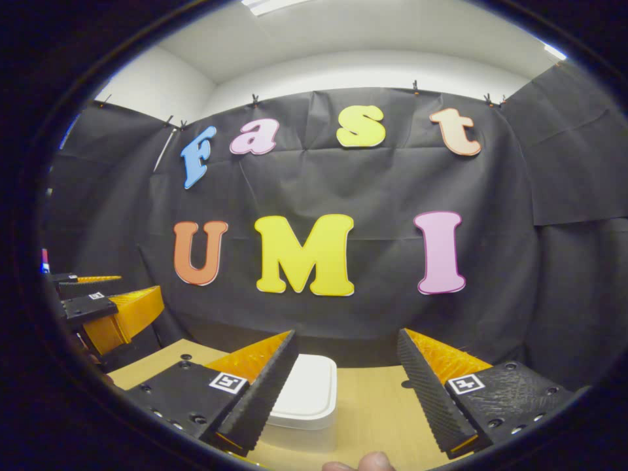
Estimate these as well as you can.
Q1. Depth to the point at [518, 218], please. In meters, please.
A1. ~0.471 m

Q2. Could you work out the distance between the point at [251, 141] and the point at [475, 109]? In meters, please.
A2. ~1.038 m

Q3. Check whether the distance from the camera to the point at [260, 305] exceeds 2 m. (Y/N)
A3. N

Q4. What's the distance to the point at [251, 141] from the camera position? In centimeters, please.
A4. ~84.1 cm

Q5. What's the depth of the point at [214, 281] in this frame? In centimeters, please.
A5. ~75.6 cm

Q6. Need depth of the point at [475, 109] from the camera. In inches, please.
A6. ~21.4 in

